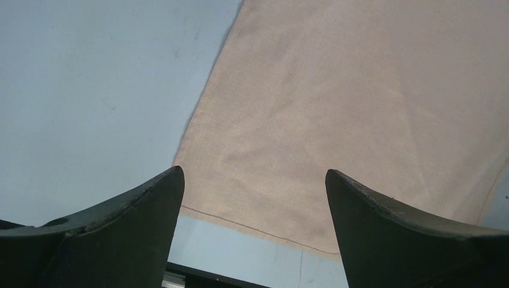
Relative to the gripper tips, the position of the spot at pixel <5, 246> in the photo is lower.
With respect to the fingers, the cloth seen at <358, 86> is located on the right.
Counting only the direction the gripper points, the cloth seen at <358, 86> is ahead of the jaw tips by 19.8 cm.
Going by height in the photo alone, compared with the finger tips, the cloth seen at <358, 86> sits higher.
